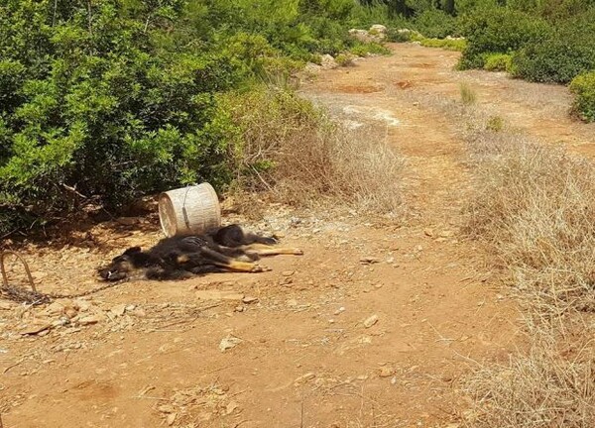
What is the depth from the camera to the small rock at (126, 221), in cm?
646.9
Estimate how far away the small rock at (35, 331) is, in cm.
445.7
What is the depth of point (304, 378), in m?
3.819
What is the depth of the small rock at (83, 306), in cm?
473.0
